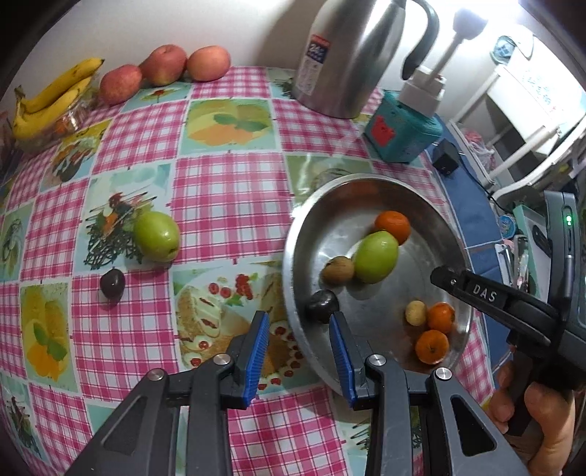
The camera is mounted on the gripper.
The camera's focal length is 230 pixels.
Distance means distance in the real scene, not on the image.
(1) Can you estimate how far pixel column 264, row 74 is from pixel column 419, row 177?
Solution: 32.1 centimeters
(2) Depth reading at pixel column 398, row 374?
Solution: 6.4 centimeters
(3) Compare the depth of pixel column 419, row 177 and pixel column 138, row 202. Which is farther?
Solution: pixel column 419, row 177
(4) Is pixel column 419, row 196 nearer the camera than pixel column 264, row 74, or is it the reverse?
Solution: pixel column 419, row 196
